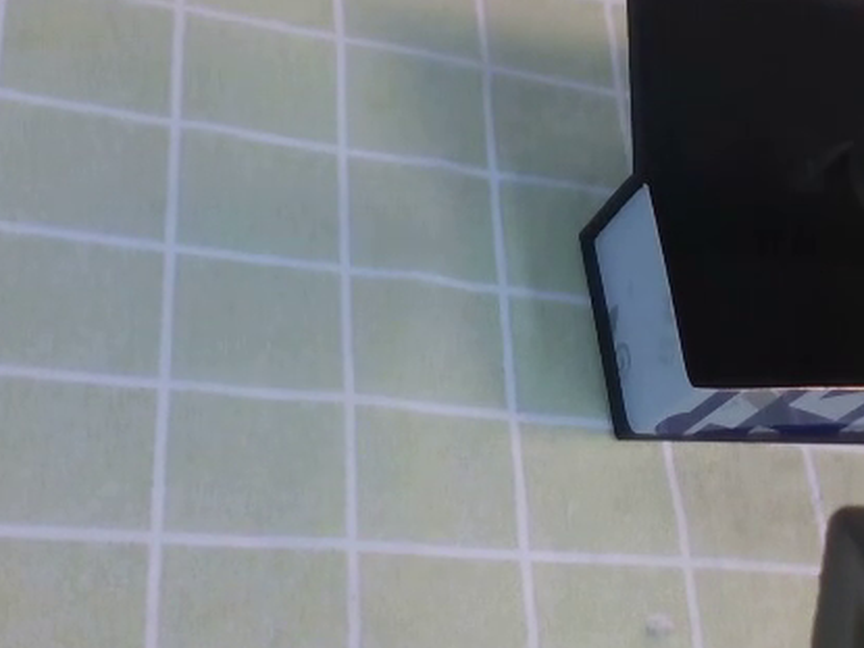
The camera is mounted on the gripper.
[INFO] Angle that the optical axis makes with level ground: 57°
